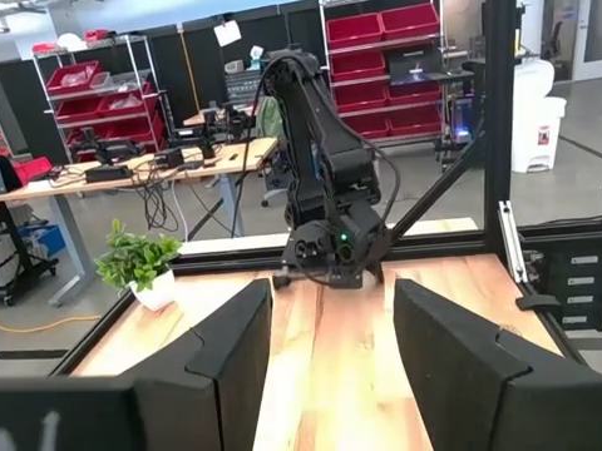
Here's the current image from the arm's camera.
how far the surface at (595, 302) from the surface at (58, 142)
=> It's about 5.71 m.
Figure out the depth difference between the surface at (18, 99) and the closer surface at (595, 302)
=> It's 4.10 m farther away.
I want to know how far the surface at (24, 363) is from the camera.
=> Its depth is about 2.12 m.
